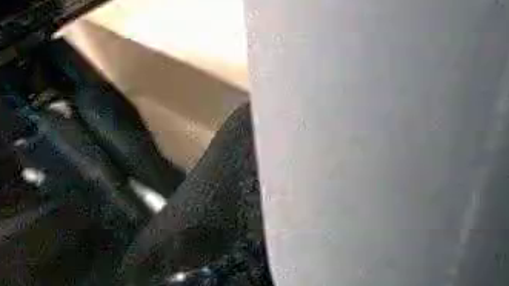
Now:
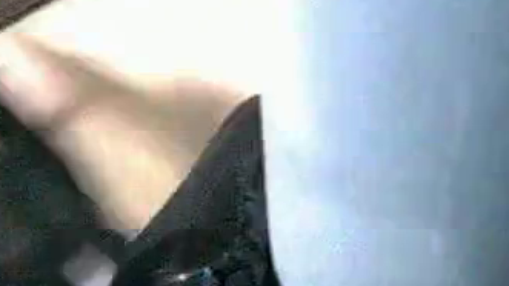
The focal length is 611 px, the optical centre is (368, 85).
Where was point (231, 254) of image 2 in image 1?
on the gripper
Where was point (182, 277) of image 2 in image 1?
on the gripper
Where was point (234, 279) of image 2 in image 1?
on the gripper
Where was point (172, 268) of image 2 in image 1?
on the gripper
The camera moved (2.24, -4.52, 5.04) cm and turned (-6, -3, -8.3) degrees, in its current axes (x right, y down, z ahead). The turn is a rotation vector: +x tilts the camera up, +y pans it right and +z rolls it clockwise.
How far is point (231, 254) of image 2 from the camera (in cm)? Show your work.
In image 1: it moves with the camera, so can't triangulate
Depth by eye ~ 6.7 cm
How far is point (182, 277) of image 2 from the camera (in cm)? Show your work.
In image 1: it moves with the camera, so can't triangulate
Depth by eye ~ 6.4 cm
